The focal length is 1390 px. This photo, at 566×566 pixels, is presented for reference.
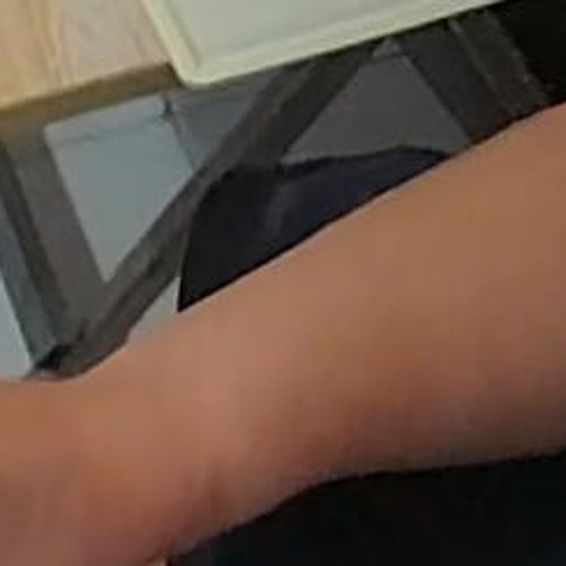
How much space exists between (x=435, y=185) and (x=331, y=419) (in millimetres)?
81

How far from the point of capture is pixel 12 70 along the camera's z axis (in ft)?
1.394

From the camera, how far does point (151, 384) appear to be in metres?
0.341

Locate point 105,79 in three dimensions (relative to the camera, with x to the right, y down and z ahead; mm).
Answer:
(-56, -63, 428)

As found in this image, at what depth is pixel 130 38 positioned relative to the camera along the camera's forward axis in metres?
0.433

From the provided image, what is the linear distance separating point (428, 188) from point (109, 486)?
0.138 meters

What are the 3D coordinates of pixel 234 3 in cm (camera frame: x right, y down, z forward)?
(-1.6, -9.1, 44.6)

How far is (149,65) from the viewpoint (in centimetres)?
43.3

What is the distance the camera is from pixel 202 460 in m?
0.332

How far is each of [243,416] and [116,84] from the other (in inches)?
5.39

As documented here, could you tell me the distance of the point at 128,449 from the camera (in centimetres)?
32.1

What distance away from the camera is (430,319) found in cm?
36.6

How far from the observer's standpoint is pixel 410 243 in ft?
1.250

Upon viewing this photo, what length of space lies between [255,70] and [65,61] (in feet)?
0.196

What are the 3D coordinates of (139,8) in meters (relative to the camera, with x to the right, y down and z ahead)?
(-0.046, -0.088, 0.438)

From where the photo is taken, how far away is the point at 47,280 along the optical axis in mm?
923
